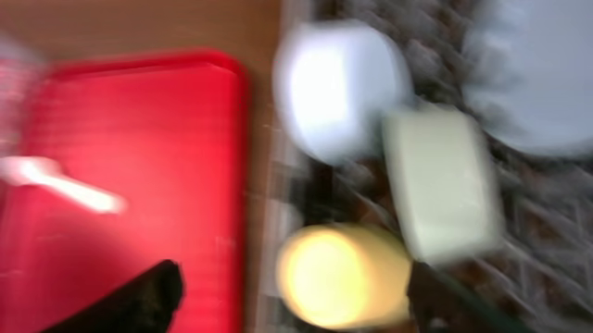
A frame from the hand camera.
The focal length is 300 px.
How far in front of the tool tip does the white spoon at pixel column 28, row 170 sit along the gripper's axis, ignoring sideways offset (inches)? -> 10.0 inches
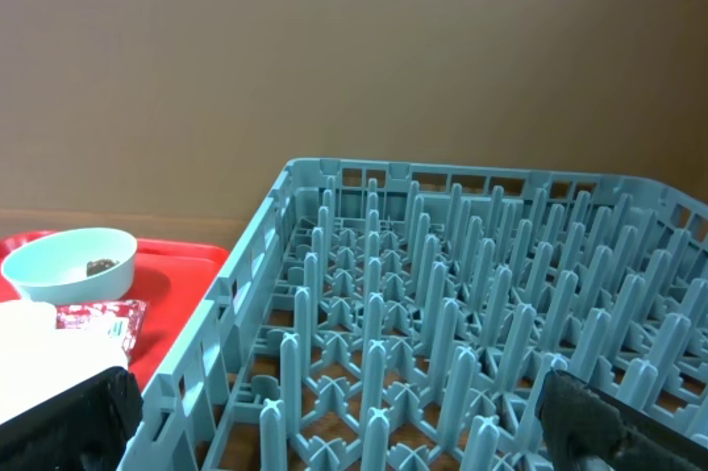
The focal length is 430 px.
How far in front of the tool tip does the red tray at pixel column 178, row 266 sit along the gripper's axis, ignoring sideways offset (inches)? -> 14.2 inches
